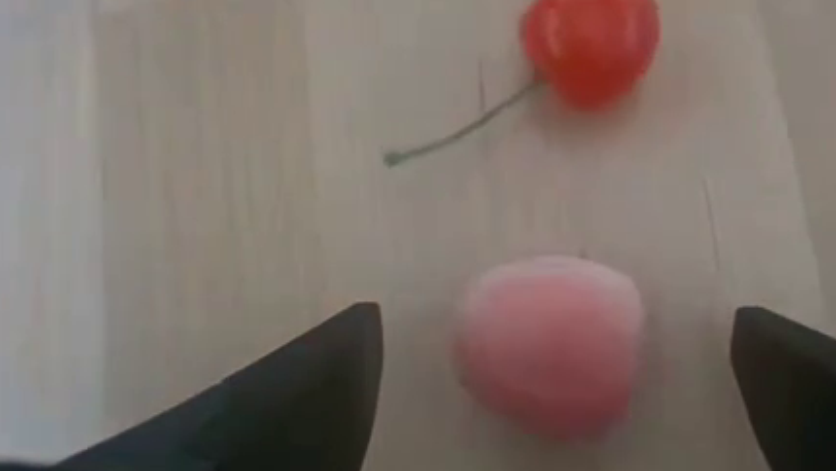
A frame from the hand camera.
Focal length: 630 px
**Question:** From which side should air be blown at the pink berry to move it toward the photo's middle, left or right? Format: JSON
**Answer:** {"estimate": "right"}

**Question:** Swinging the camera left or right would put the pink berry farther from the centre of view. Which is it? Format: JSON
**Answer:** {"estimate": "left"}

